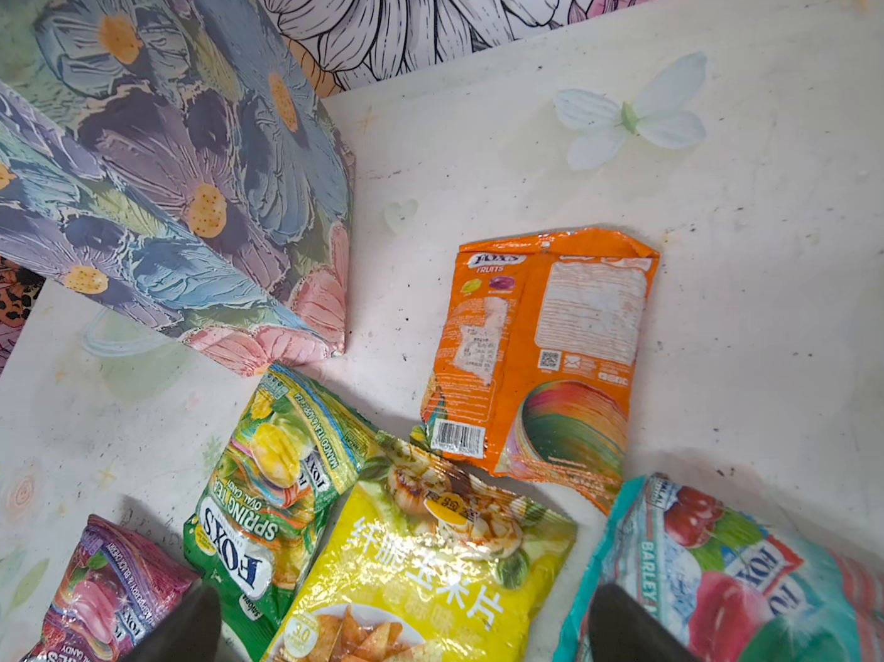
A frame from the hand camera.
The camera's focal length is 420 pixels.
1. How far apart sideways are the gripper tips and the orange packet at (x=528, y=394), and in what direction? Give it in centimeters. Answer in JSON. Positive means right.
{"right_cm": 6.8}
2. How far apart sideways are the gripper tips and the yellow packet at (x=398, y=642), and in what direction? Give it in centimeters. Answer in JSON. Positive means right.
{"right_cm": -0.5}
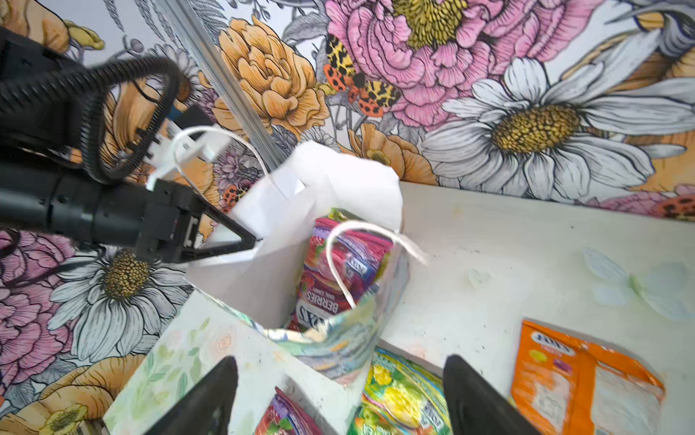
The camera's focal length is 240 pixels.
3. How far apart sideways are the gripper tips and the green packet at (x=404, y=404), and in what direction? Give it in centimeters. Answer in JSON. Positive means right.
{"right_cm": 8.1}
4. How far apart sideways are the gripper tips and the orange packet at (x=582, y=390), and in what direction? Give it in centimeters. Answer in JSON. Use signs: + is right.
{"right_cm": 27.5}
